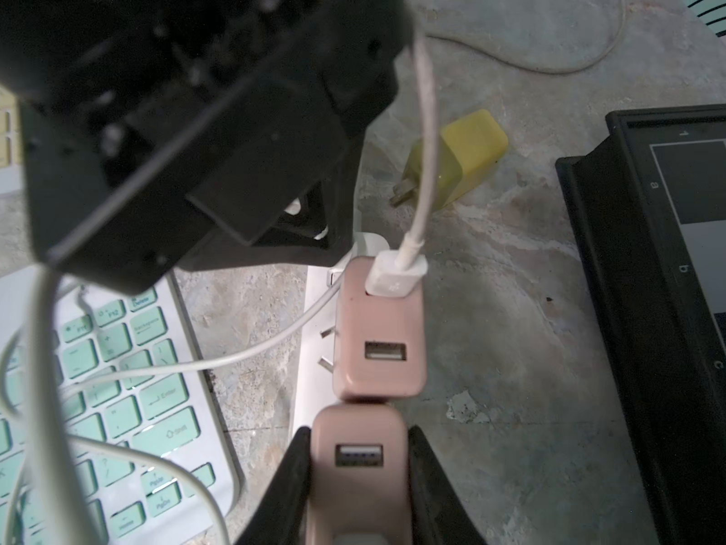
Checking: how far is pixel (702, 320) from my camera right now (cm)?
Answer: Close to 14.0cm.
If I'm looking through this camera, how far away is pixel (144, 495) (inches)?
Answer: The camera is 5.5in from pixel (144, 495).
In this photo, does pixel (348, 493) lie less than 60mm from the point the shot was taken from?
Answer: no
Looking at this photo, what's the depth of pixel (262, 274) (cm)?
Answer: Somewhere near 16.8cm.
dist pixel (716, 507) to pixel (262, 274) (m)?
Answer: Somewhere around 0.221m.
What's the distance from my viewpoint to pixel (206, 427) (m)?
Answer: About 0.149m.
